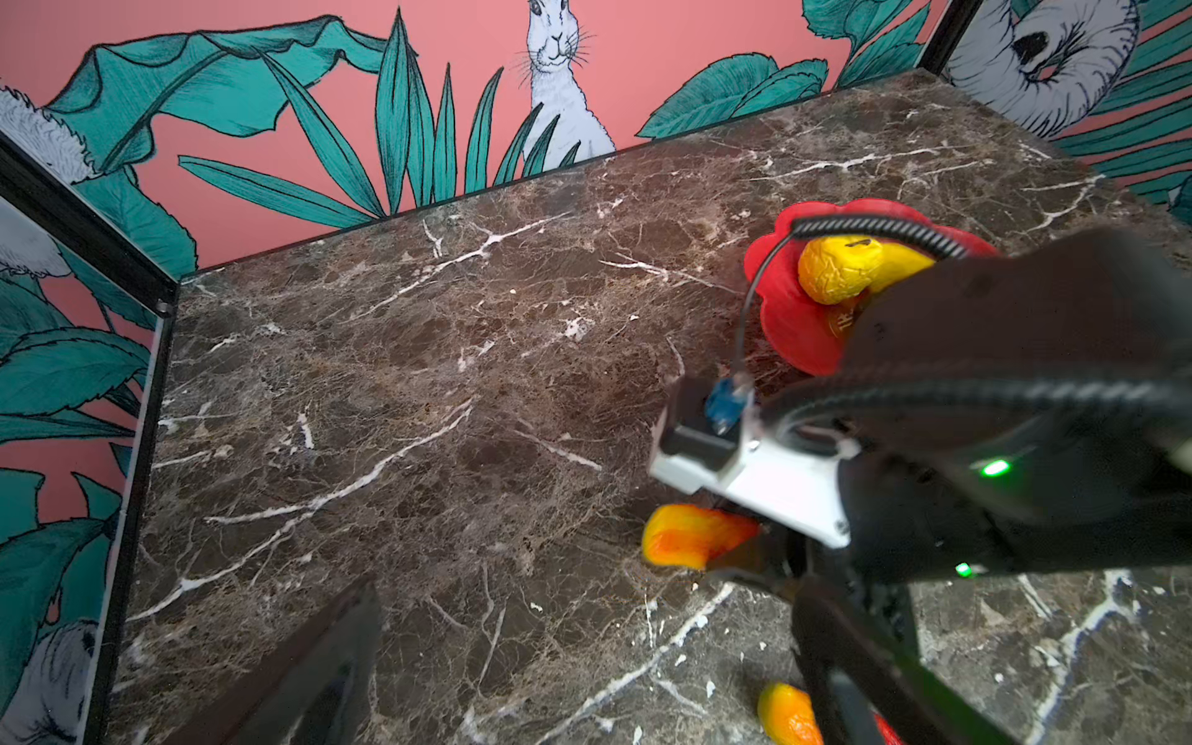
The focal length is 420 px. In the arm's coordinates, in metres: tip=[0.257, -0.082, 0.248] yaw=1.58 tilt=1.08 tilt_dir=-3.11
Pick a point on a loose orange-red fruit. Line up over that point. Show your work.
Loose orange-red fruit: at (784, 716)
Spot straight below the gripper: (598, 651)
Offset right in the image: about 0.111 m
Offset up in the image: about -0.032 m
Image right, in the arm's axes = (cos(yaw), sin(yaw)) = (cos(1.58), sin(1.58)) = (-0.009, 1.000)
Image up, in the arm's axes = (-sin(yaw), cos(yaw)) = (-1.000, -0.009)
Move = offset right * image right + offset up * image up = 0.111 * (-0.009, 1.000) + (-0.032) * (-1.000, -0.009) = (0.031, 0.111) m
Goal = tip + move = (0.257, -0.082) + (0.031, 0.111) = (0.288, 0.029) m
Distance to move = sqrt(0.031^2 + 0.111^2) = 0.115 m
Lined up before the move (within 0.02 m)? 0.115 >= 0.02, so no
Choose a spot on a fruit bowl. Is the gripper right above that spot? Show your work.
Fruit bowl: at (781, 309)
Spot straight below the gripper: (598, 651)
Offset right in the image: about 0.177 m
Offset up in the image: about 0.247 m
Image right, in the arm's axes = (cos(yaw), sin(yaw)) = (cos(1.58), sin(1.58)) = (-0.009, 1.000)
Image up, in the arm's axes = (-sin(yaw), cos(yaw)) = (-1.000, -0.009)
Move = offset right * image right + offset up * image up = 0.177 * (-0.009, 1.000) + 0.247 * (-1.000, -0.009) = (-0.249, 0.175) m
Goal = tip + move = (0.257, -0.082) + (-0.249, 0.175) = (0.008, 0.093) m
Distance to move = sqrt((-0.249)^2 + 0.175^2) = 0.304 m
Lined up (within 0.02 m)? 0.304 >= 0.02, so no
